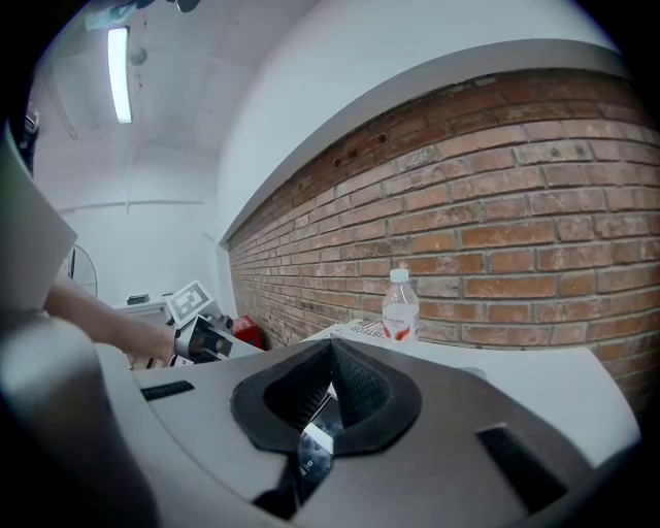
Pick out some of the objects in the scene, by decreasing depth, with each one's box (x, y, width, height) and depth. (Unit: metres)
1. red box: [232, 316, 32, 34], 1.124 m
2. clear plastic bottle: [383, 269, 37, 81], 0.247 m

